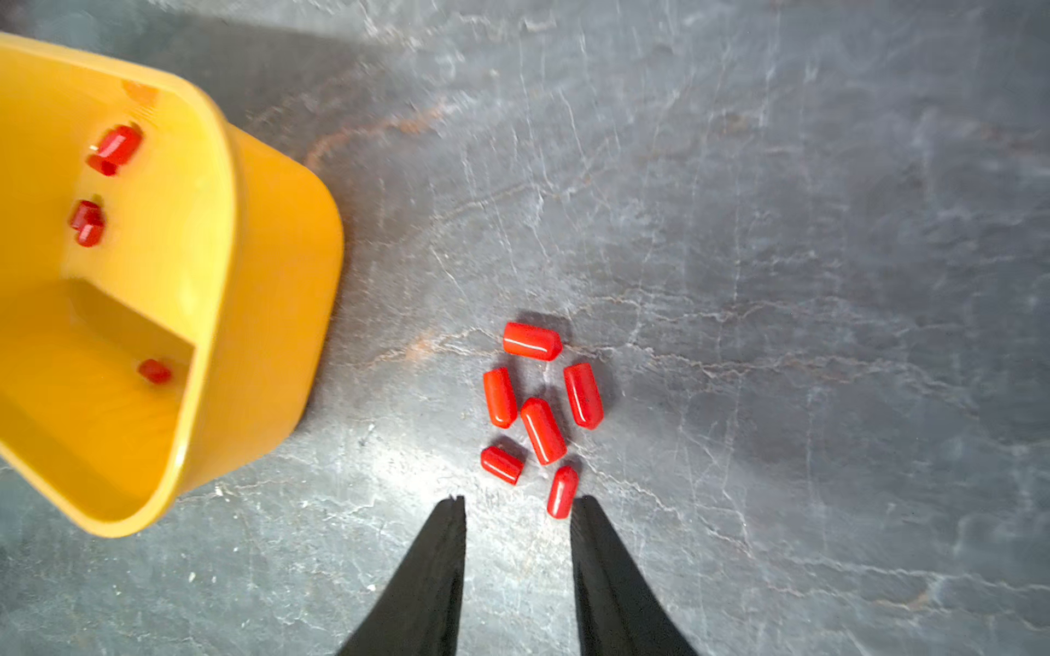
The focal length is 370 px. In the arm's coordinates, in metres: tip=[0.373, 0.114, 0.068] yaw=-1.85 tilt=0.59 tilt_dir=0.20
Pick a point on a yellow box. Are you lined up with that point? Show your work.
Yellow box: at (242, 279)
Where the gripper would land: (557, 463)
Gap right in the picture ≈ -0.100 m
Gap up in the picture ≈ 0.063 m
Picture right, in the arm's axes = (cos(yaw), sin(yaw)) = (cos(-1.85), sin(-1.85)) = (-0.276, -0.961)
Picture up, in the arm's axes = (-sin(yaw), cos(yaw)) = (0.961, -0.276)
Move = gap right × picture right + gap up × picture up = -0.100 × (-0.276, -0.961) + 0.063 × (0.961, -0.276) = (0.088, 0.079) m
New position = tip + move = (0.373, 0.114) + (0.088, 0.079) = (0.461, 0.193) m
Length of the move = √(0.088² + 0.079²) = 0.118 m
Lined up (within 0.02 m)? 0.118 ≥ 0.02, so no
